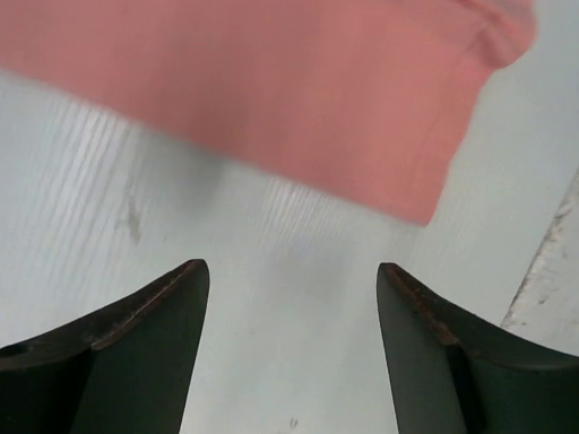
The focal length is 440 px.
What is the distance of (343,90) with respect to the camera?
263 millimetres

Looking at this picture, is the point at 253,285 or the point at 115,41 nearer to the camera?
the point at 115,41

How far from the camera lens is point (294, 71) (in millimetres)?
253

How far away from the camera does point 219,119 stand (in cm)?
25.2

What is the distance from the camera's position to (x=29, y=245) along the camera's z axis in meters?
0.251

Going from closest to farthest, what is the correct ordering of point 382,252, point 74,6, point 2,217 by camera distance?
point 74,6, point 2,217, point 382,252

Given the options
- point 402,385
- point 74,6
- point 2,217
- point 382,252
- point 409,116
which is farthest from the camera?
point 382,252

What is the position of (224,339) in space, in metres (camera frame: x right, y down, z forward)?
(-0.043, 0.081, 0.293)

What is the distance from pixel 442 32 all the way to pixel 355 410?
274 mm

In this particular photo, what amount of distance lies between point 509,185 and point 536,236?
52 mm

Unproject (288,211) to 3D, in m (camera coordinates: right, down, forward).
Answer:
(0.000, -0.003, 0.280)

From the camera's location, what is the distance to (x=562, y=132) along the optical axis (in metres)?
0.311

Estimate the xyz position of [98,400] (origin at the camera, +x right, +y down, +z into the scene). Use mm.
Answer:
(-33, 31, 76)

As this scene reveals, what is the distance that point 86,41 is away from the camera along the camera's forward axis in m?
0.226

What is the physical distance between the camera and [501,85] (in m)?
0.290

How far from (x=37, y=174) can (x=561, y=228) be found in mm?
361

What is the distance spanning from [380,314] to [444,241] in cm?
18.8

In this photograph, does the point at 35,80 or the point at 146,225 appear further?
the point at 146,225

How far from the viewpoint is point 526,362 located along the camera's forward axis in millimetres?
64

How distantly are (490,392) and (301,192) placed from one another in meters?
0.223

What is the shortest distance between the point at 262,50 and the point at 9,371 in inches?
8.69

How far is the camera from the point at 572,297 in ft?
1.165

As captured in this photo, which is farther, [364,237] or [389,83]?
[364,237]
